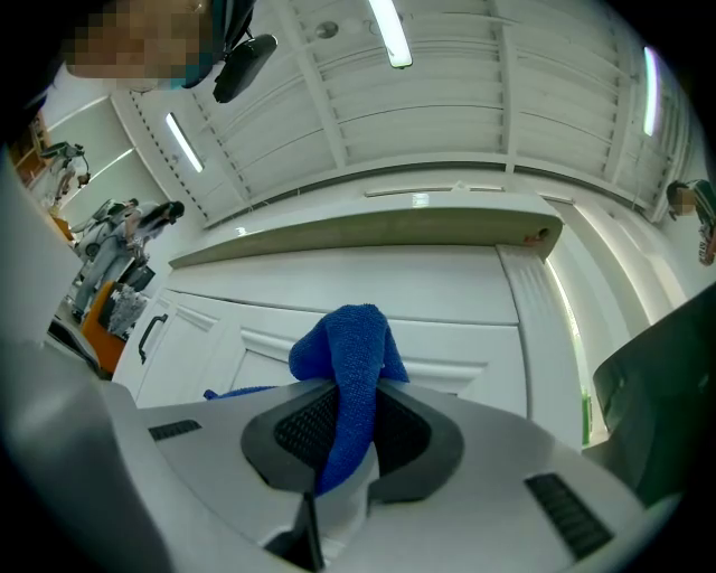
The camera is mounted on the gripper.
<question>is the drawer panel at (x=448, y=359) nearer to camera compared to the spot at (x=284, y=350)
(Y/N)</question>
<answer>Y</answer>
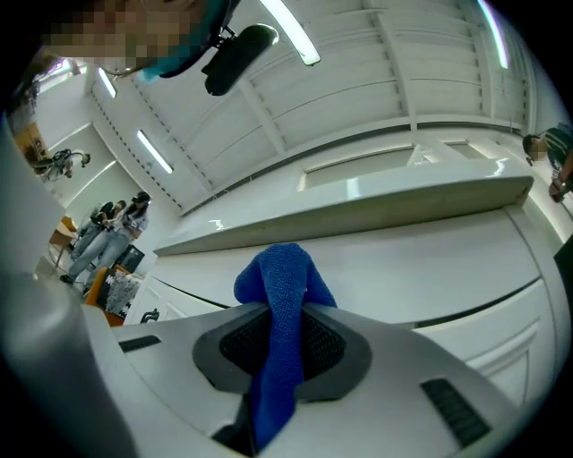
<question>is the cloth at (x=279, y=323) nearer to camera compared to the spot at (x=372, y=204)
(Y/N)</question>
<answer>Y</answer>
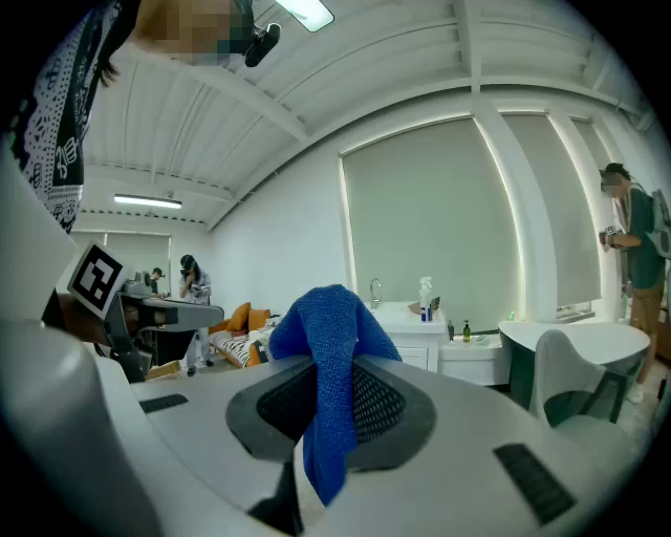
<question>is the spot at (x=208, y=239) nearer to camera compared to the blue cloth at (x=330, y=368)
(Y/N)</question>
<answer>N</answer>
